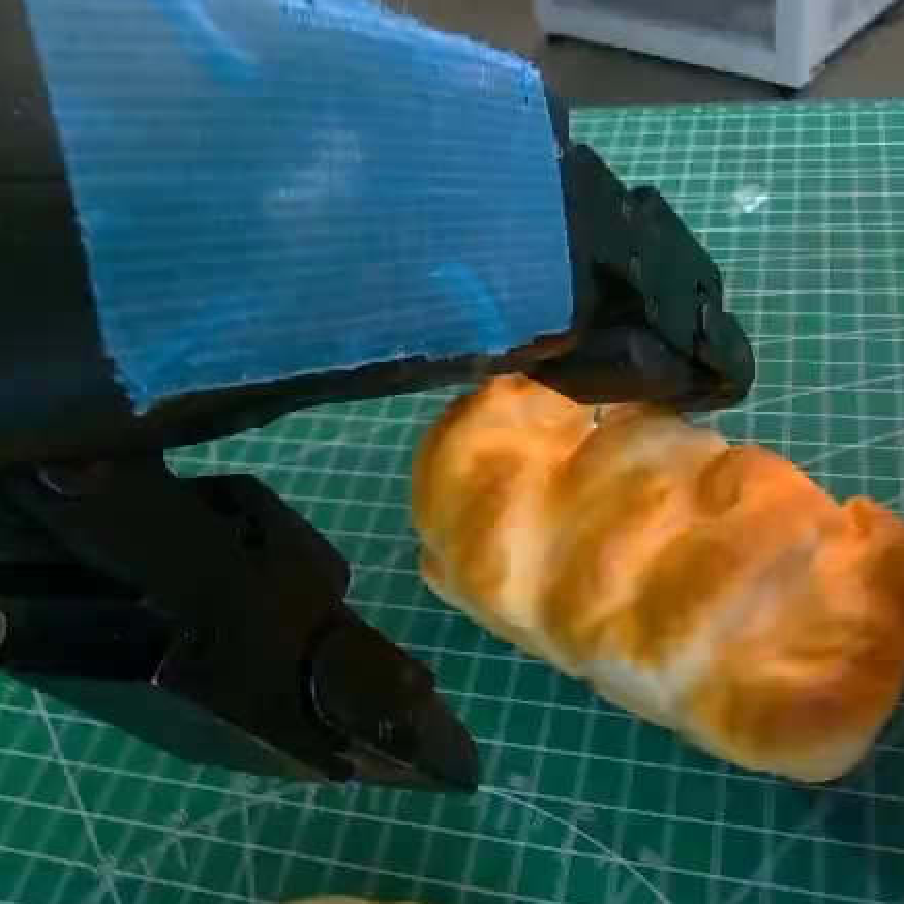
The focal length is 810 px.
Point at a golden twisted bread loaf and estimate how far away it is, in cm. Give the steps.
Pixel: (667, 563)
Opposite edges: (423, 446), (903, 681)
Span in pixels = √((903 - 423)² + (681 - 446)²) = 534 px
Real span ≈ 10.2 cm
Depth = focal length × real span / span in pixels = 810 × 10.2 / 534 = 15.5 cm
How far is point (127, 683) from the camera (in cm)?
7.1
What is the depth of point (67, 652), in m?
0.073
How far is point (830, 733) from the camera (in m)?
0.136
